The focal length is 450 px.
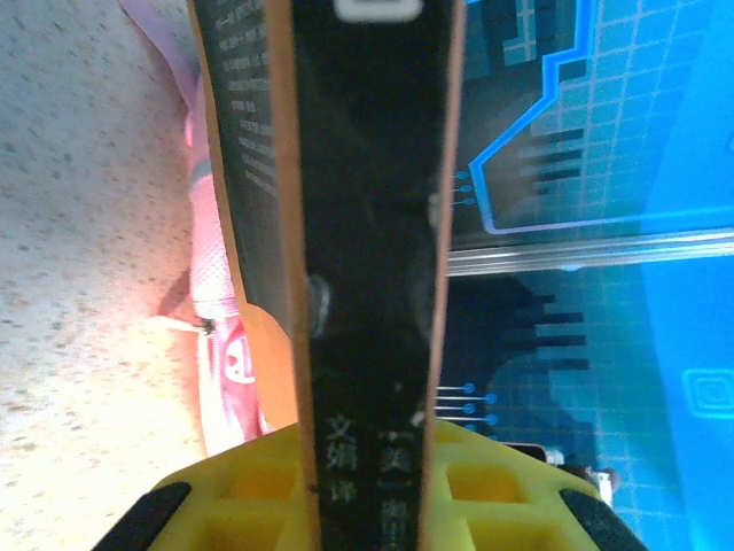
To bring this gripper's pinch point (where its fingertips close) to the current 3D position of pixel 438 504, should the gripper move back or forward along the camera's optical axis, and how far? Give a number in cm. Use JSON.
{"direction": "back", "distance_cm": 3.4}

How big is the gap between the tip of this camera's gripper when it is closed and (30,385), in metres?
0.185

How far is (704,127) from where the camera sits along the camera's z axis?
22.33 inches

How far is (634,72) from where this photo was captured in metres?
0.502

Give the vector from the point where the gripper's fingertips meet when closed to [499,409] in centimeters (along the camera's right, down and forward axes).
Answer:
(23.7, 20.7, 70.7)

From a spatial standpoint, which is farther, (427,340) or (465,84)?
(465,84)

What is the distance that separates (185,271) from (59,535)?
0.501 feet

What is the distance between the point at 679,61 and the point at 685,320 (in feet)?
1.489

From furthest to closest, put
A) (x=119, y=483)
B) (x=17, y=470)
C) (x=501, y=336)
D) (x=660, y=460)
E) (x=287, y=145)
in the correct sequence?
(x=501, y=336) > (x=660, y=460) > (x=119, y=483) > (x=17, y=470) > (x=287, y=145)

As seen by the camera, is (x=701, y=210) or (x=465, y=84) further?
(x=701, y=210)

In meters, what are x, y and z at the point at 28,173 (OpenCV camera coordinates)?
(-0.156, -0.047, 0.203)

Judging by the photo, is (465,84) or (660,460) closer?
(465,84)

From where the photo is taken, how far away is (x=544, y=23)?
0.457 m

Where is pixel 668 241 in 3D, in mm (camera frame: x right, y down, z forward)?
(540, -60, 793)

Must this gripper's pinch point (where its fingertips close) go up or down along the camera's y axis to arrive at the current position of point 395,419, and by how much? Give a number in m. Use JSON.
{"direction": "up", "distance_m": 0.020}

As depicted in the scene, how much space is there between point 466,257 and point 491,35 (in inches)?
19.58

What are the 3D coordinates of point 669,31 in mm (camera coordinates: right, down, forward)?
(312, -251, 456)

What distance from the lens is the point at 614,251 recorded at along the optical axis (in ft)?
2.700

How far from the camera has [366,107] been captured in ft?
0.120

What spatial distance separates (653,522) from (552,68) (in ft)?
2.162

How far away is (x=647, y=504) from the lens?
0.668 m

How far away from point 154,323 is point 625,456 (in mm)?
742

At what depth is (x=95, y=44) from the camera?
240mm

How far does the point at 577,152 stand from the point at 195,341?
57.1 centimetres

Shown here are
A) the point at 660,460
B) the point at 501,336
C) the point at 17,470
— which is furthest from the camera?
the point at 501,336

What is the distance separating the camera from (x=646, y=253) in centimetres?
80.7

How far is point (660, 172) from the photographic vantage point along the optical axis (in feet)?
2.145
